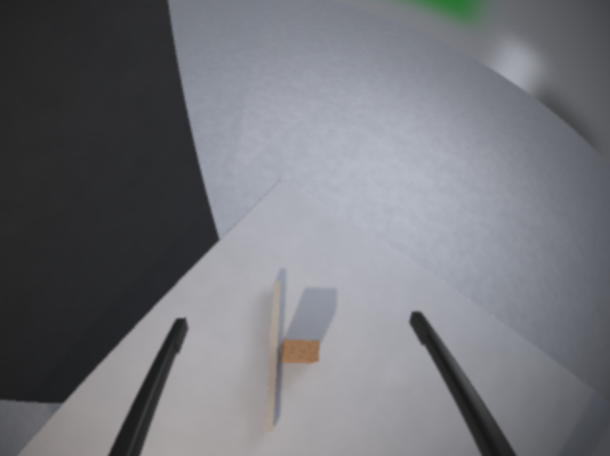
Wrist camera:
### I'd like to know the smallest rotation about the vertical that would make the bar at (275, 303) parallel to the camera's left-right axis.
90°

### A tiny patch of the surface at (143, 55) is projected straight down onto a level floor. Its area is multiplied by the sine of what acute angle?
0°

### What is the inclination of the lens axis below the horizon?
59°

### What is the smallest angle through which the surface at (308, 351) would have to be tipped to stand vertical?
90°

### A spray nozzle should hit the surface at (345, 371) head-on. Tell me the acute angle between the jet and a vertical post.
0°

